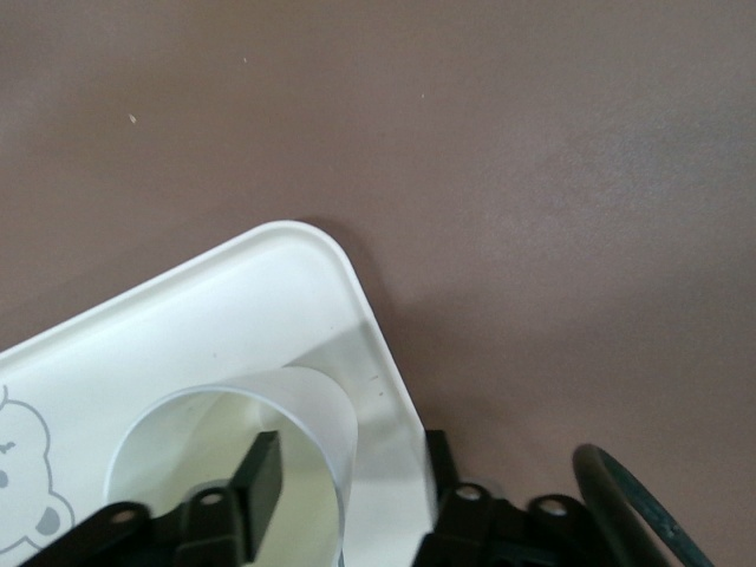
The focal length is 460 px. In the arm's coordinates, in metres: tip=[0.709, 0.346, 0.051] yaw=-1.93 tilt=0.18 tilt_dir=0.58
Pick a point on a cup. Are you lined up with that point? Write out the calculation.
Cup: pixel (307, 401)
Going straight down, the gripper lands at: (350, 451)
Error right in the picture ≈ -0.015 m
Error up in the picture ≈ 0.019 m
Picture right, in the arm's axes = (cos(yaw), sin(yaw)) = (cos(-1.93), sin(-1.93)) = (-0.352, -0.936)
Picture up, in the arm's axes = (-sin(yaw), cos(yaw)) = (0.936, -0.352)
Move = error right × picture right + error up × picture up = -0.015 × (-0.352, -0.936) + 0.019 × (0.936, -0.352) = (0.023, 0.007) m
Target = tip + move = (0.709, 0.346) + (0.023, 0.007) = (0.732, 0.353) m
Distance to move = √(0.023² + 0.007²) = 0.024 m
Lined up (within 0.02 m)? 0.024 ≥ 0.02, so no
